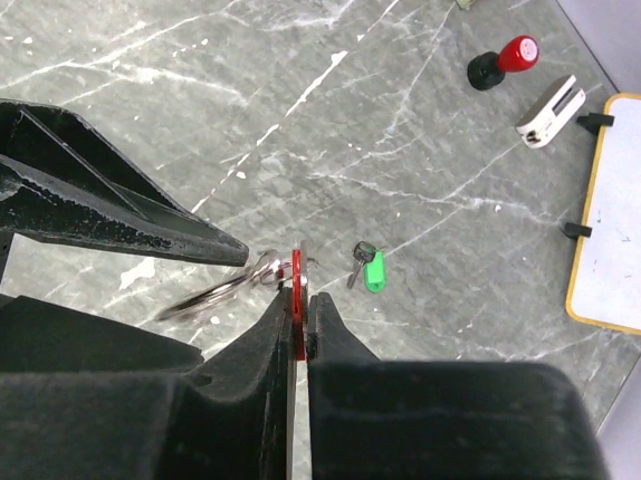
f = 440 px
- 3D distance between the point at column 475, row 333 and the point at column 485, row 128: 10 in
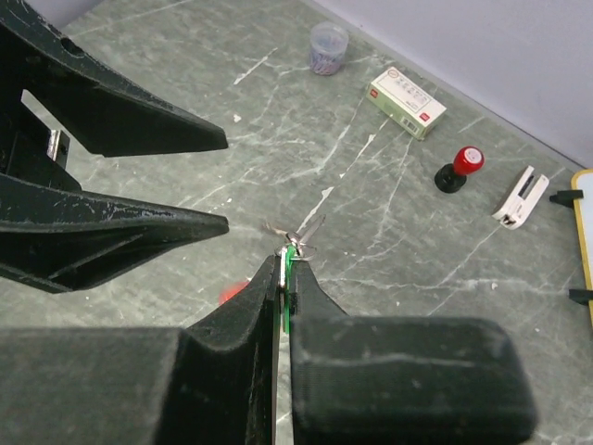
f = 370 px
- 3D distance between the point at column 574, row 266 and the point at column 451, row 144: 10 in
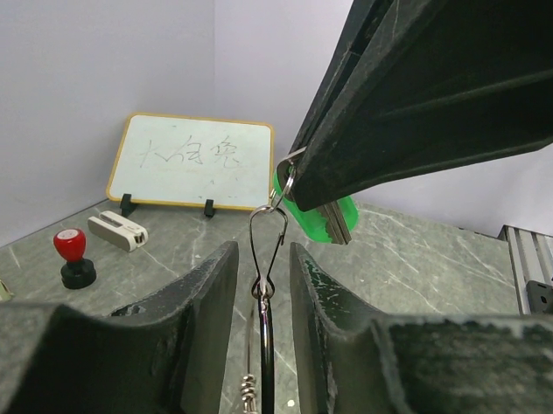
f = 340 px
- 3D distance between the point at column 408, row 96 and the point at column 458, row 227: 29 in
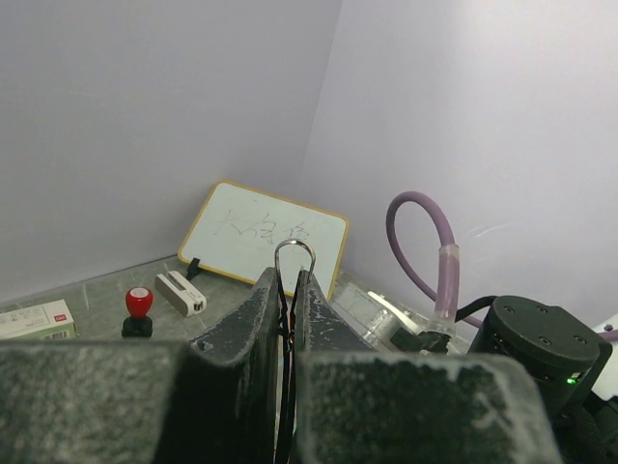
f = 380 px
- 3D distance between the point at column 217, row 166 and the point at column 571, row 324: 27 in
